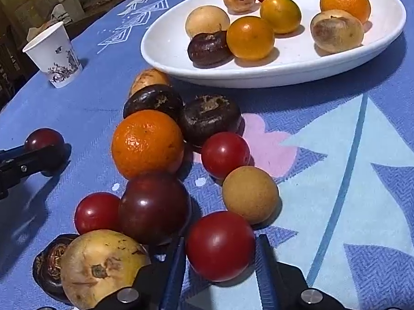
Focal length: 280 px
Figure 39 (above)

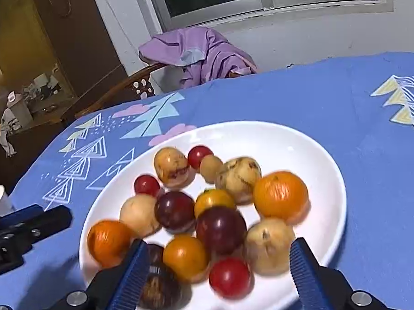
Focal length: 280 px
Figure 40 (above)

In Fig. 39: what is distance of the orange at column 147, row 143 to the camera About 15 cm.
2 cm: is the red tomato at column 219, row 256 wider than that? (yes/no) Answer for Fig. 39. Yes
